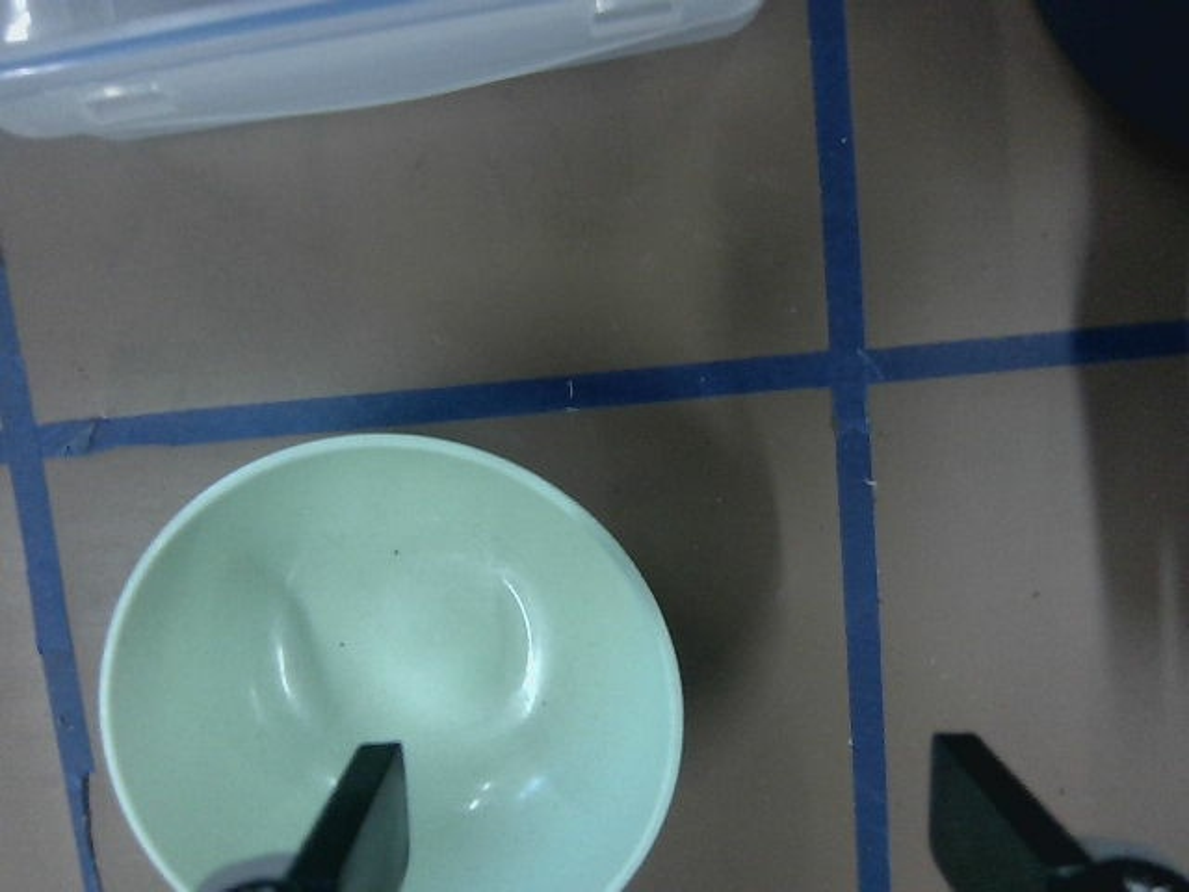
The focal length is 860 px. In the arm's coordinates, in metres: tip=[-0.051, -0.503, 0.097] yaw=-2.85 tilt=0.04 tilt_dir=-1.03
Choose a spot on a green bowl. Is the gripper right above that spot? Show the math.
Green bowl: at (385, 586)
Where the gripper would land: (652, 688)
Offset right in the image: about -0.073 m
Offset up in the image: about 0.013 m
Image right, in the arm's axes = (cos(yaw), sin(yaw)) = (cos(-2.85), sin(-2.85)) = (-0.958, -0.287)
Image up, in the arm's axes = (-sin(yaw), cos(yaw)) = (0.287, -0.958)
Move = offset right * image right + offset up * image up = -0.073 * (-0.958, -0.287) + 0.013 * (0.287, -0.958) = (0.074, 0.008) m
Target = tip + move = (-0.051, -0.503) + (0.074, 0.008) = (0.023, -0.495) m
Length of the move = sqrt(0.074^2 + 0.008^2) = 0.074 m
Lined up (within 0.02 m)? 0.074 >= 0.02, so no
